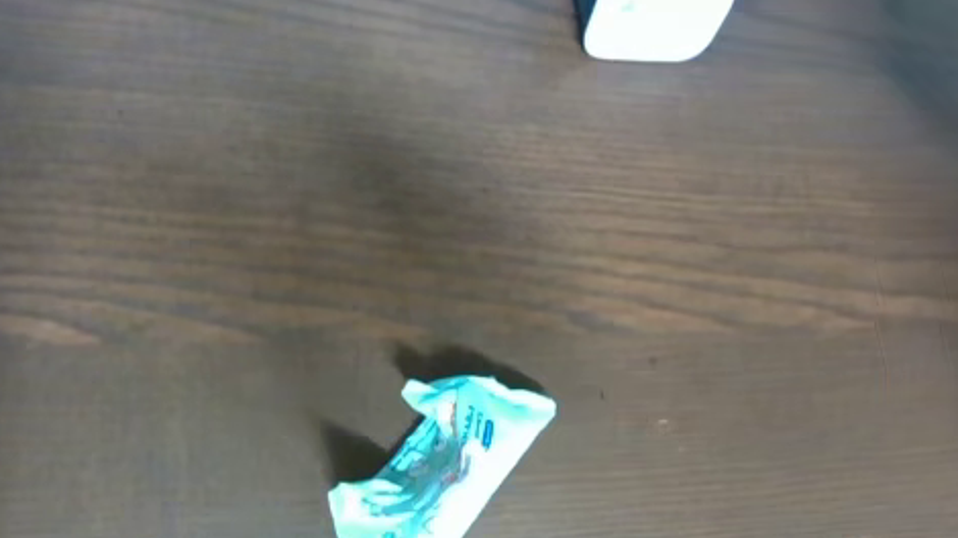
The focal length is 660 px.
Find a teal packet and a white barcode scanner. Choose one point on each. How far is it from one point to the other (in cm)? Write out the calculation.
Teal packet: at (404, 512), depth ≈ 29.6 cm
White barcode scanner: at (653, 19), depth ≈ 40.4 cm
Difference across the image ≈ 30.8 cm
Depth difference = 40.4 - 29.6 = 10.8 cm
Straight-line distance = √(difference across the image² + depth difference²) = √(30.8² + 10.8²) = 32.6 cm
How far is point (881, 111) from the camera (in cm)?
47.5
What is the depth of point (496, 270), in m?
0.376
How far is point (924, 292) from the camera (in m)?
0.440
